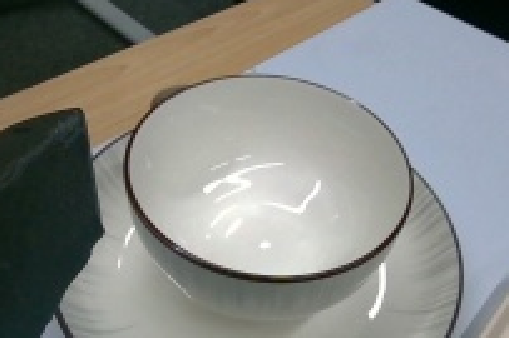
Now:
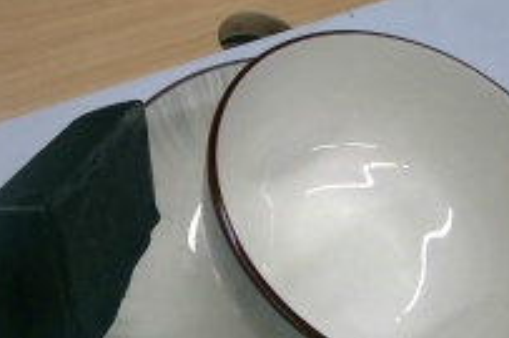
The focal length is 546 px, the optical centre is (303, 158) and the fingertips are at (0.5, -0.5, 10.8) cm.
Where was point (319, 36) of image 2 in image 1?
[197, 85]
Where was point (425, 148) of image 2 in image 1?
[299, 149]
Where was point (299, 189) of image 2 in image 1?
[210, 198]
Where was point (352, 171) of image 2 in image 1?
[246, 179]
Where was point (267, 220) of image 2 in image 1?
[190, 224]
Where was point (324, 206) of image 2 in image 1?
[231, 207]
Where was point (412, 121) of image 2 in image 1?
[284, 131]
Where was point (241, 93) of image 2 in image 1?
[144, 137]
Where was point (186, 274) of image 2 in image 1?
[136, 277]
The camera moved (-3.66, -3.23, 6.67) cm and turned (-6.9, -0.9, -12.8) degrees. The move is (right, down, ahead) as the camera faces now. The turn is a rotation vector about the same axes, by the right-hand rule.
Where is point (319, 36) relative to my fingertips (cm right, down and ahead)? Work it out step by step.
Same point in image 1: (197, 85)
Lens distortion: small
Corrected for the turn = (197, 85) rotated by (6.9, 0.9, 12.8) degrees = (230, -4)
Shift in x = 230 - 319 = -89 px
Pixels from centre = 230 - 303 = -73 px
Depth = (focal length · move right - pixels from centre · move ahead) / shift = (546 · (-3.66) - (-73) · 6.67) / (-89) = (-1998.36 - (-486.91)) / (-89) = -1511.45 / (-89) = 17.0 cm
Right of the camera = (x - centre x) · depth / focal length = (319 - 303) · 17.0 / 546 = 0.5 cm
Down from the camera = (y - centre y) · depth / focal length = (36 - 158) · 17.0 / 546 = -3.8 cm
From the fingertips = (right, down, depth) - fingertips = (0.5, -3.8, 17.0) - (0.5, -0.5, 10.8) = (0.0, -3.3, 6.2) cm
Would the fingertips close on that exact spot? no
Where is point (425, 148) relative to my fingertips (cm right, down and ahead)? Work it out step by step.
Same point in image 1: (299, 149)
Lens distortion: small
Corrected for the turn = (299, 149) rotated by (6.9, 0.9, 12.8) degrees = (317, 84)
Shift in x = 317 - 425 = -108 px
Pixels from centre = 317 - 303 = 14 px
Depth = (focal length · move right - pixels from centre · move ahead) / shift = (546 · (-3.66) - 14 · 6.67) / (-108) = (-1998.36 - 93.38) / (-108) = -2091.74 / (-108) = 19.4 cm
Right of the camera = (x - centre x) · depth / focal length = (425 - 303) · 19.4 / 546 = 4.3 cm
Down from the camera = (y - centre y) · depth / focal length = (148 - 158) · 19.4 / 546 = -0.4 cm
From the fingertips = (right, down, depth) - fingertips = (4.3, -0.4, 19.4) - (0.5, -0.5, 10.8) = (3.8, 0.1, 8.6) cm
Would the fingertips close on that exact spot? no
